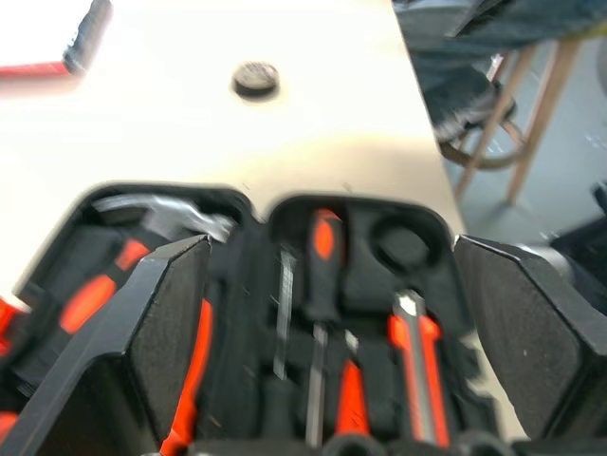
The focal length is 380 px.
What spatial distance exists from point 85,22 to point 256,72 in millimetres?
243

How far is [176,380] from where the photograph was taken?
76 millimetres

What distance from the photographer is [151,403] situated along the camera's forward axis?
6.6cm

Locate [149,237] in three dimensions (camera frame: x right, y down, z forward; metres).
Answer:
(-0.110, 0.006, 0.267)

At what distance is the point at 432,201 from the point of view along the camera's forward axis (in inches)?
13.09

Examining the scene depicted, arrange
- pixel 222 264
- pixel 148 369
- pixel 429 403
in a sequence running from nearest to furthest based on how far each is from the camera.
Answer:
pixel 148 369
pixel 429 403
pixel 222 264

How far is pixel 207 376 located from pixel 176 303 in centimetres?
15.3

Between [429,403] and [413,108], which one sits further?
[413,108]

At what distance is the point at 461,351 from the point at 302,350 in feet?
0.315

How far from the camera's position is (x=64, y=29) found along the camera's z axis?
45.5 cm

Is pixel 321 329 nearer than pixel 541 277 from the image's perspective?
No

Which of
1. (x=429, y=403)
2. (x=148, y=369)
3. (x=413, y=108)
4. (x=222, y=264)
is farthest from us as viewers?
(x=413, y=108)

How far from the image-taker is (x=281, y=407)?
20.4 cm

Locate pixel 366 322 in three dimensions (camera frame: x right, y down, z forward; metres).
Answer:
(0.041, 0.062, 0.248)

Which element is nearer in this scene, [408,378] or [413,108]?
[408,378]

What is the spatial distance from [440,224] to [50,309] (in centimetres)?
26.7

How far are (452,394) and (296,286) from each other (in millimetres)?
116

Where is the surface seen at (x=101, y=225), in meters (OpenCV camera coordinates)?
(-0.152, -0.002, 0.281)

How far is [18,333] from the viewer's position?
0.219 m

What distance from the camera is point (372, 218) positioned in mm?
283

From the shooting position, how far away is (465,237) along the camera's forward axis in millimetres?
102

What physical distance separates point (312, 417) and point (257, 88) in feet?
1.091

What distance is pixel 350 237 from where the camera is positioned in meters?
0.276
